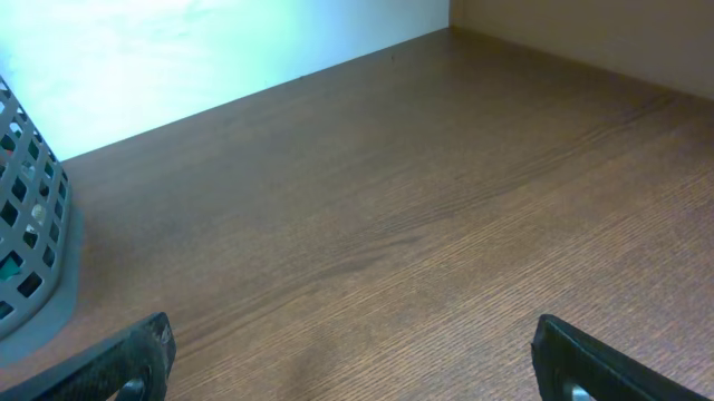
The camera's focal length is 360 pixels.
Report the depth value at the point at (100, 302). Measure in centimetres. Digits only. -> 31.2
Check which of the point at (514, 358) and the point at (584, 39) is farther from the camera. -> point at (584, 39)
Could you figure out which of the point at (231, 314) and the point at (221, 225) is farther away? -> point at (221, 225)
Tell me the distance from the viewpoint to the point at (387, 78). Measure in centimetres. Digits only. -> 57.4
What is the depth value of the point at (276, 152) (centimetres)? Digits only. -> 45.6
